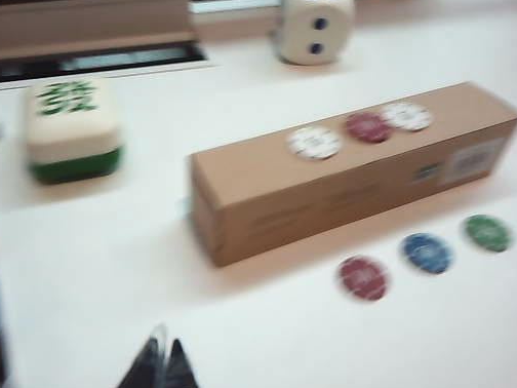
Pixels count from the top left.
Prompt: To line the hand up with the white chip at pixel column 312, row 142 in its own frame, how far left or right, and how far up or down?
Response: To line the gripper up with the white chip at pixel column 312, row 142 in its own frame, it should move 9 cm to the right and 8 cm down.

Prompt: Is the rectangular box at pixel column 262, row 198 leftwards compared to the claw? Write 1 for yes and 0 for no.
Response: 0

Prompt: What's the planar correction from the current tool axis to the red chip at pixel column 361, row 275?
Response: The sideways and vertical offset from the gripper's axis to the red chip at pixel column 361, row 275 is 13 cm to the right and 17 cm down.

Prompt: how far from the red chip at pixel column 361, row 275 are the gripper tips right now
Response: It's 30 cm.

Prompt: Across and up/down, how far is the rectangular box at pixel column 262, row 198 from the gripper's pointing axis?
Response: Move the gripper 5 cm to the right and 10 cm down.

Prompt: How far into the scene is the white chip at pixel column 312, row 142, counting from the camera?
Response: It's 37 cm away.

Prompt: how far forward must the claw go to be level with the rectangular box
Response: Approximately 22 cm.

